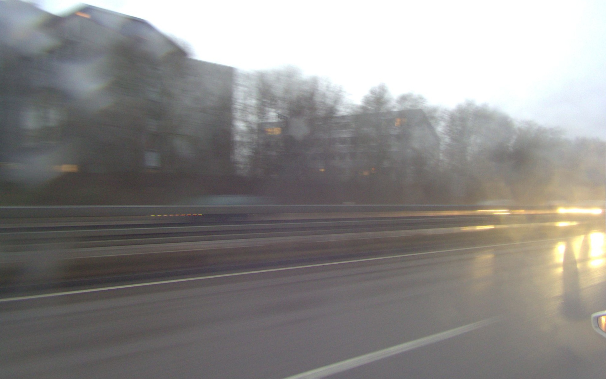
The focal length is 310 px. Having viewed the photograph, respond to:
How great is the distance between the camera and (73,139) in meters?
23.4

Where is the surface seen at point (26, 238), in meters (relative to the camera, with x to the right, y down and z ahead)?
(-4.75, 0.76, 5.31)

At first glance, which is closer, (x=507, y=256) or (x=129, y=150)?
(x=507, y=256)

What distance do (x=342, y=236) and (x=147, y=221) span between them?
18.1 feet

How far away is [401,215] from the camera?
388 inches

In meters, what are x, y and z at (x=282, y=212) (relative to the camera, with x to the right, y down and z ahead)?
(-0.57, 0.49, 7.76)

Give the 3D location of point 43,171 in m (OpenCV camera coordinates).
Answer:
(-18.61, -1.39, 22.07)

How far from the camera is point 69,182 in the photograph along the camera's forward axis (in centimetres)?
2118

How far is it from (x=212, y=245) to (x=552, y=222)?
1793 cm

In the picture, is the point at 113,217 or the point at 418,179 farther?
the point at 418,179

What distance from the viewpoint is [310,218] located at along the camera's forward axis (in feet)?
28.2

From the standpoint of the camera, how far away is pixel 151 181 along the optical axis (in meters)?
26.7

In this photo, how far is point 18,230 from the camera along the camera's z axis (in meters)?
5.32

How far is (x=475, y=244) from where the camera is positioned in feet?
31.9

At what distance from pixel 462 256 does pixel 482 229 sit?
6562 mm

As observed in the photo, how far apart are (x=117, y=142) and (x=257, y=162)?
10770mm

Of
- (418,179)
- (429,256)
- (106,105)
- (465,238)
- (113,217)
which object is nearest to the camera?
(113,217)

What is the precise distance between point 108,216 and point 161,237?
1.05m

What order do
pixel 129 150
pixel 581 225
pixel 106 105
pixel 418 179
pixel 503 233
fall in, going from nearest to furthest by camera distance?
pixel 503 233 → pixel 581 225 → pixel 106 105 → pixel 129 150 → pixel 418 179

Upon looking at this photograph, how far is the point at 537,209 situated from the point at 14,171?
1279 inches

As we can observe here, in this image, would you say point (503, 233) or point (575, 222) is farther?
point (575, 222)

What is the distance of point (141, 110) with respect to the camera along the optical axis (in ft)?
72.7

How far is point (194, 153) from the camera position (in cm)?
4165
